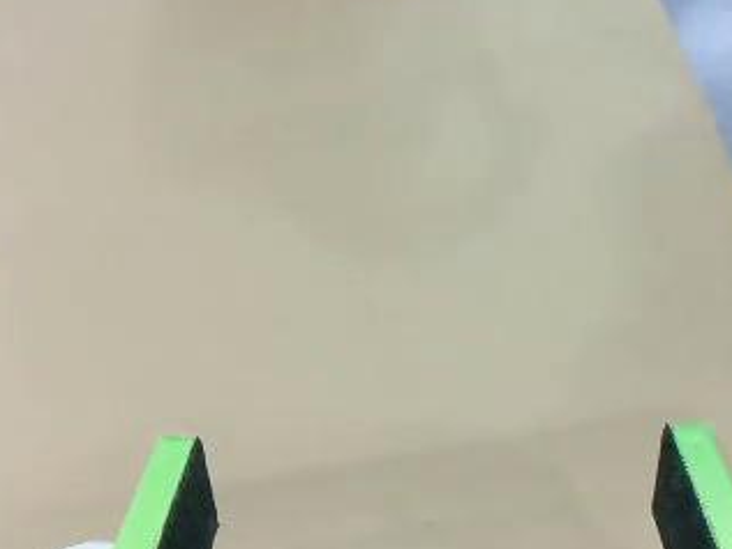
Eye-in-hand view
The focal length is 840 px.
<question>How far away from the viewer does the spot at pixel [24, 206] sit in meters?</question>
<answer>0.584 metres</answer>
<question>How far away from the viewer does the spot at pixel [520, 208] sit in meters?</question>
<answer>0.548 metres</answer>
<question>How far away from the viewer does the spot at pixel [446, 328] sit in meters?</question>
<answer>0.516 metres</answer>
